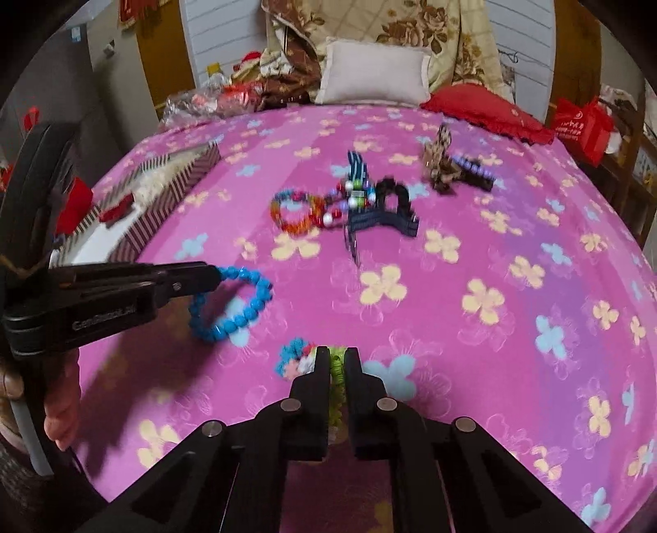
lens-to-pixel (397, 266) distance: 20 centimetres
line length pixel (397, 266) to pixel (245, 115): 76 centimetres
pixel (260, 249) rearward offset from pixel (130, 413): 9 centimetres
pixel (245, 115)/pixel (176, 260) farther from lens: Pixel (245, 115)
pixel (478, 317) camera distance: 17 centimetres
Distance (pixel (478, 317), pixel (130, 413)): 28 centimetres
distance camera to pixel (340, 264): 21 centimetres
